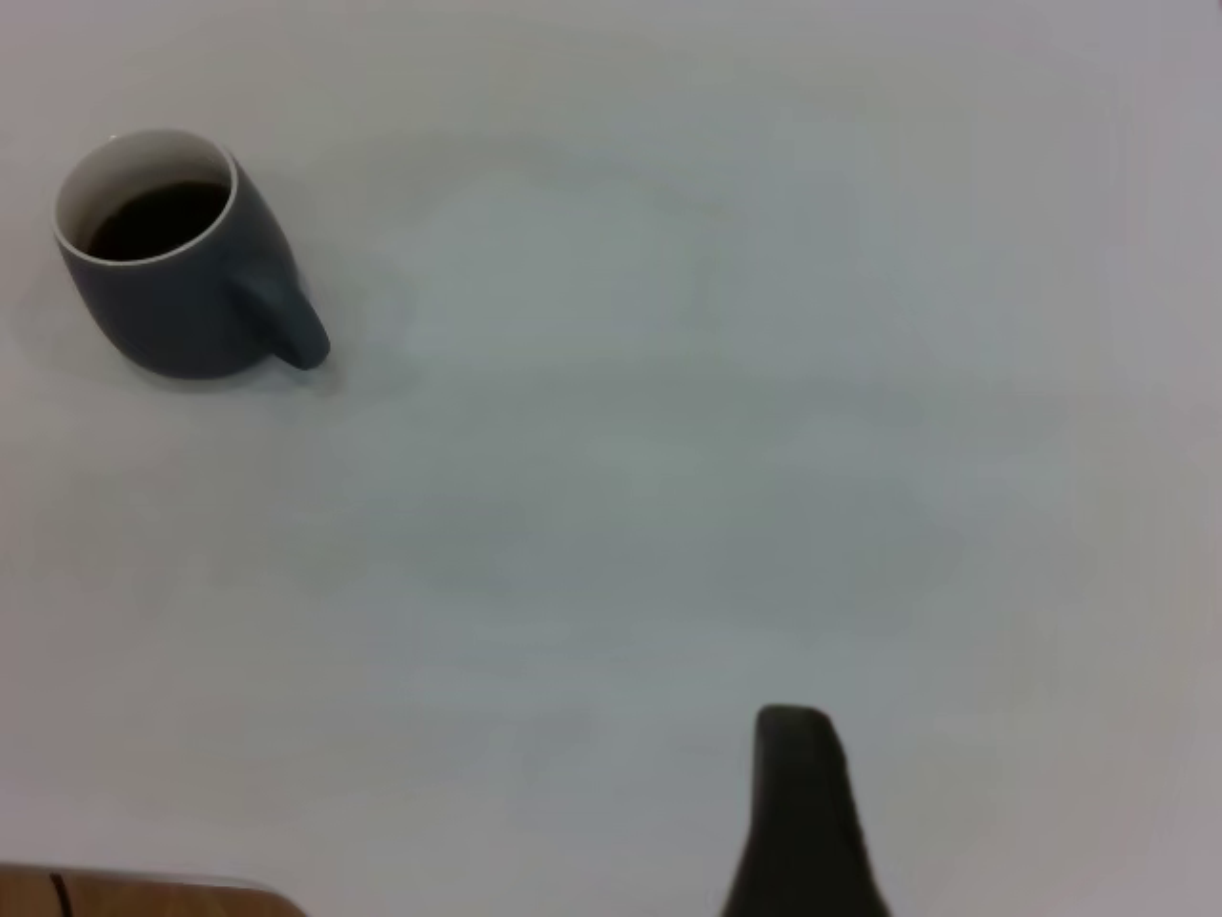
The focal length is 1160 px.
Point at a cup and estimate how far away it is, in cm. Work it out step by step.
Position in the image: (180, 308)
Edges: (92, 314), (276, 222)
Span in pixels = √((276 − 92)² + (314 − 222)²) = 206 px
Actual span ≈ 9.0 cm
Depth = focal length × actual span / span in pixels = 1160 × 9.0 / 206 = 50.7 cm
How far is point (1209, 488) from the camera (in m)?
0.523
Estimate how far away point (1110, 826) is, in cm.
45.2
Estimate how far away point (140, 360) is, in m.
0.544
